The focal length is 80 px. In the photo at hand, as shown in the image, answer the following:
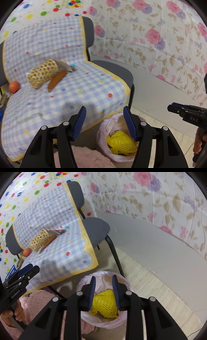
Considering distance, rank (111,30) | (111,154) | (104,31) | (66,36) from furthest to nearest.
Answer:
(104,31)
(111,30)
(66,36)
(111,154)

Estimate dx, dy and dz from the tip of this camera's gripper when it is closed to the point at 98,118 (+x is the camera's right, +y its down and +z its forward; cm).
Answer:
(-1.7, 5.7, 9.9)

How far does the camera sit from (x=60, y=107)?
0.191 meters

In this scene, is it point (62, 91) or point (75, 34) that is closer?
point (62, 91)

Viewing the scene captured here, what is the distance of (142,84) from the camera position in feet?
1.995

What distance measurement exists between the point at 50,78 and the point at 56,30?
30.4cm

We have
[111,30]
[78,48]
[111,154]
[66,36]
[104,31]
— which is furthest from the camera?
[104,31]

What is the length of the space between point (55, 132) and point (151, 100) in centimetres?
72.1

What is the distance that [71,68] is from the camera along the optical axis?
36.1 cm

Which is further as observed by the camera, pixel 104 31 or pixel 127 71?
pixel 104 31

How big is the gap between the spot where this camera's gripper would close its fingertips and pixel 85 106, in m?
0.097

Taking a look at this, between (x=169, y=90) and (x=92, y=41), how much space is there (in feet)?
2.230

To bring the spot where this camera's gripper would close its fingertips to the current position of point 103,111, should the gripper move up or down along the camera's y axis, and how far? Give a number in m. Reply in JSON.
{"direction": "down", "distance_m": 0.038}

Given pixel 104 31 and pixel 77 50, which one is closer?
pixel 77 50

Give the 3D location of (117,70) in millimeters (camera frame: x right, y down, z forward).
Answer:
(62, -83, 372)

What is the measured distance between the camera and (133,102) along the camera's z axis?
2.499ft

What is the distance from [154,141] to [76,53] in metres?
0.945

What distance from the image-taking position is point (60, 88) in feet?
0.849

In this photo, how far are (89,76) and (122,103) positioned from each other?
17.4 centimetres

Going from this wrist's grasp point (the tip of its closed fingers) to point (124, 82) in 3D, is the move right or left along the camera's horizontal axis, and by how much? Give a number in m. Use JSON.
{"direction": "right", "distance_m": 0.078}

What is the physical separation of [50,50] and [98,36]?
48.4 cm

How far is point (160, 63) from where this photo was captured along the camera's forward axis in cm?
43.3

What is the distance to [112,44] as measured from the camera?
1.997 ft

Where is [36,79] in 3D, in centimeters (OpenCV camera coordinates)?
(-25.0, -3.3, 21.4)

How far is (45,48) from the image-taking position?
0.313 m

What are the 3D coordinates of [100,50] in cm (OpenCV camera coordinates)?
(-4.1, -36.9, 72.7)

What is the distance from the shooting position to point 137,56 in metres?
0.527
